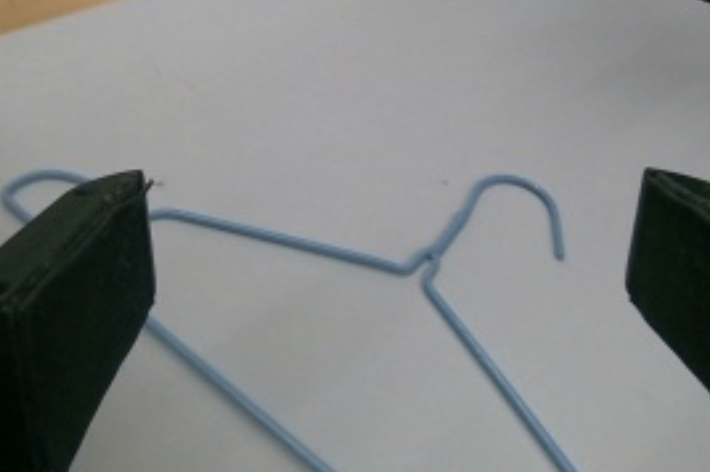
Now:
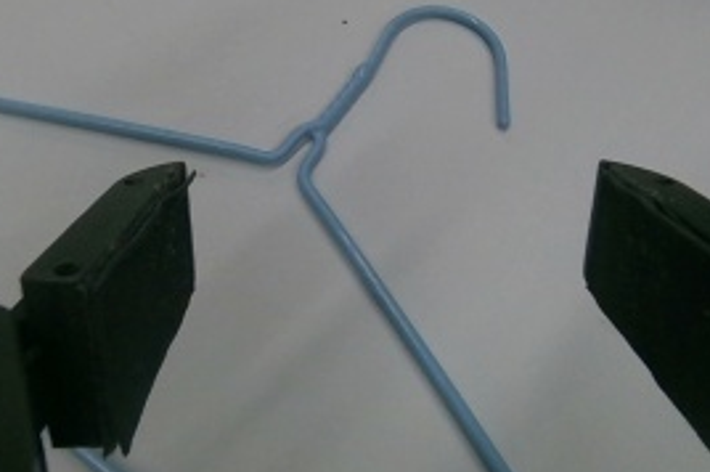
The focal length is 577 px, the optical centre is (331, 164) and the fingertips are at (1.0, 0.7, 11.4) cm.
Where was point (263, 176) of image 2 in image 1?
[399, 281]
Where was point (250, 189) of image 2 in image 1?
[390, 290]
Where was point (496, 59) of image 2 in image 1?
[552, 212]
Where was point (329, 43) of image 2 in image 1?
[435, 195]
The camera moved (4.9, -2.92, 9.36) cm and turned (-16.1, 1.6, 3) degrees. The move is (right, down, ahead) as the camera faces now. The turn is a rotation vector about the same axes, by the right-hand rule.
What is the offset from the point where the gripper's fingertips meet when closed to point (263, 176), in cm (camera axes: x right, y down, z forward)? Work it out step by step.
Match in image 1: (399, 281)
Lens distortion: small
Without the rotation = (399, 281) rotated by (16.1, -1.6, -3) degrees = (383, 114)
Parallax in x = 383 - 263 = 120 px
Pixels from centre = 383 - 331 = 52 px
Depth = (focal length * move right - pixels from centre * move ahead) / parallax = (577 * 4.9 - 52 * 9.36) / 120 = (2827.3 - 486.72) / 120 = 2340.58 / 120 = 19.5 cm
Right of the camera = (x - centre x) * depth / focal length = (263 - 331) * 19.5 / 577 = -2.3 cm
Down from the camera = (y - centre y) * depth / focal length = (176 - 164) * 19.5 / 577 = 0.4 cm
From the fingertips = (right, down, depth) - fingertips = (-2.3, 0.4, 19.5) - (1.0, 0.7, 11.4) = (-3.3, -0.3, 8.1) cm
Between the fingers? no
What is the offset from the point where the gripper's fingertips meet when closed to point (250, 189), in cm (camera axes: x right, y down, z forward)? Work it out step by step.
Match in image 1: (390, 290)
Lens distortion: small
Without the rotation = (390, 290) rotated by (16.1, -1.6, -3) degrees = (375, 123)
Parallax in x = 375 - 250 = 125 px
Pixels from centre = 375 - 331 = 44 px
Depth = (focal length * move right - pixels from centre * move ahead) / parallax = (577 * 4.9 - 44 * 9.36) / 125 = (2827.3 - 411.84) / 125 = 2415.46 / 125 = 19.3 cm
Right of the camera = (x - centre x) * depth / focal length = (250 - 331) * 19.3 / 577 = -2.7 cm
Down from the camera = (y - centre y) * depth / focal length = (189 - 164) * 19.3 / 577 = 0.8 cm
From the fingertips = (right, down, depth) - fingertips = (-2.7, 0.8, 19.3) - (1.0, 0.7, 11.4) = (-3.7, 0.1, 7.9) cm
Between the fingers? no
